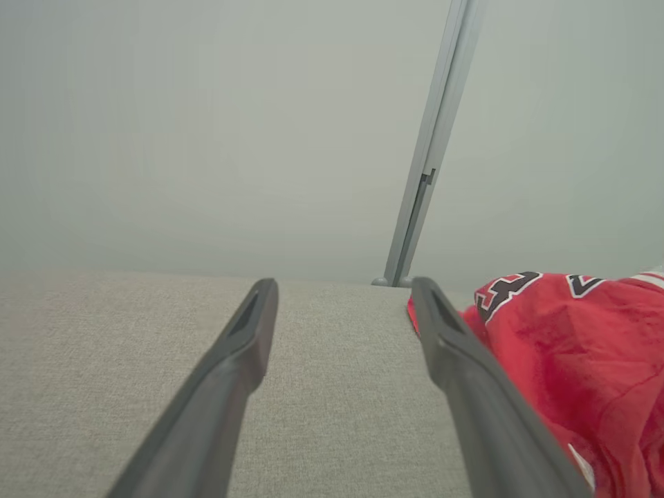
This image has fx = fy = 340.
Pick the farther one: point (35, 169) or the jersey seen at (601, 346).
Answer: That would be point (35, 169).
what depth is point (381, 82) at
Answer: Around 24.2 inches.
